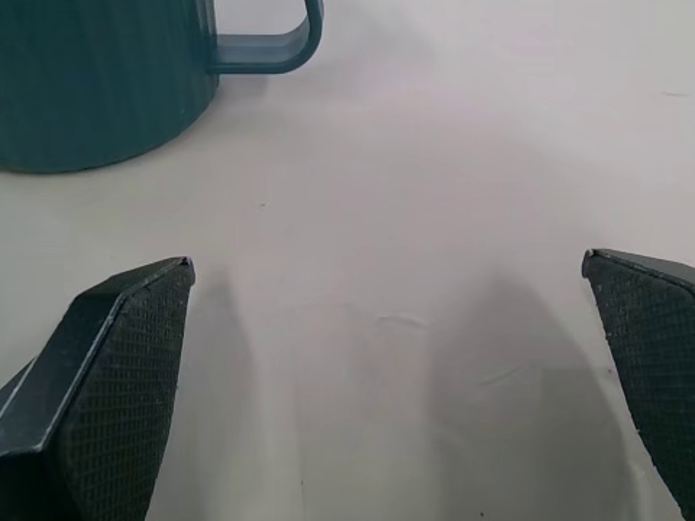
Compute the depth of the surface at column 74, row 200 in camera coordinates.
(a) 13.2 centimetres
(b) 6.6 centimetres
a

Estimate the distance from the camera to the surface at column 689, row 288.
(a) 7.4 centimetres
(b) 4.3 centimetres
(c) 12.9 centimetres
a

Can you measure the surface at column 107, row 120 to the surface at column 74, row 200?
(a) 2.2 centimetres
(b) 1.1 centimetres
a

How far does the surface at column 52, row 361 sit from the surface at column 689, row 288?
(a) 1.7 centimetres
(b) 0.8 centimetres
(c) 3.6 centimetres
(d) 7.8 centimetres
d

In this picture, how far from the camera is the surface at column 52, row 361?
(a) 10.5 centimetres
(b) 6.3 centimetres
b

